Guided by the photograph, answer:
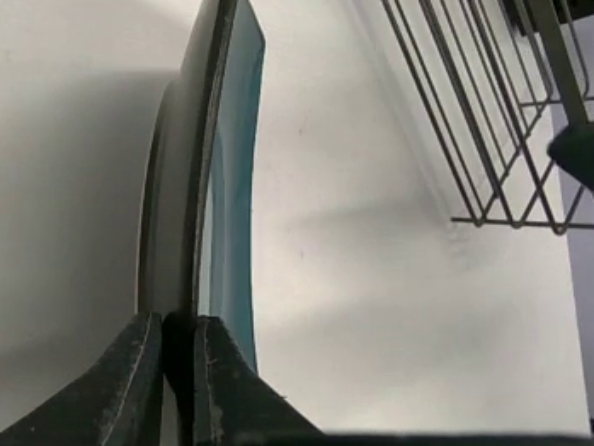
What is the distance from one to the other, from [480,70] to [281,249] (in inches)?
11.46

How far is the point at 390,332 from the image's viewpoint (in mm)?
422

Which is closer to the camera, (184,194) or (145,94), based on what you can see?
(184,194)

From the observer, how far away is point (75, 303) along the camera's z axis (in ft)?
0.829

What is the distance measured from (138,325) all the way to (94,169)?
152 mm

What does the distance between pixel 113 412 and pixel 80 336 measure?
0.178m

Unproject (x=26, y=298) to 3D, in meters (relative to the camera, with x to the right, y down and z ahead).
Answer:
(-0.101, 0.028, 0.236)

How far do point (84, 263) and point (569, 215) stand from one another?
0.475 m

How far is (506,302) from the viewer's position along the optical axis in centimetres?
55.6

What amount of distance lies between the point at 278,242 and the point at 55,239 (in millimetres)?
132

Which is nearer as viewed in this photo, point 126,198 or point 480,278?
point 126,198

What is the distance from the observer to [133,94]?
28.7cm

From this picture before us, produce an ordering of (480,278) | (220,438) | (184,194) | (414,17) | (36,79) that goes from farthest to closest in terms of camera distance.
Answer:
1. (480,278)
2. (414,17)
3. (36,79)
4. (184,194)
5. (220,438)

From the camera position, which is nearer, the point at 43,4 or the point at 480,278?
the point at 43,4

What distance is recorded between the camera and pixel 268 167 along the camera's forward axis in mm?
350

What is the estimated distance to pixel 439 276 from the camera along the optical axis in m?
0.477

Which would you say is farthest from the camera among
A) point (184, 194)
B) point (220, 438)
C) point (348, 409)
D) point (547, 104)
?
point (547, 104)

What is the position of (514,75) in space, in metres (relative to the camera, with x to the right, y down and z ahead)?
(0.187, -0.128, 0.615)

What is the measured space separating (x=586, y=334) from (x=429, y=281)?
1.151 feet

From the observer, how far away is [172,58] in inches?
12.09

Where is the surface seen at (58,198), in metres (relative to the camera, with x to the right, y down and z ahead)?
(-0.093, -0.010, 0.252)

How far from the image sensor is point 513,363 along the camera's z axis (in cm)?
55.6

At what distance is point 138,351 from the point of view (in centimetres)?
11.4
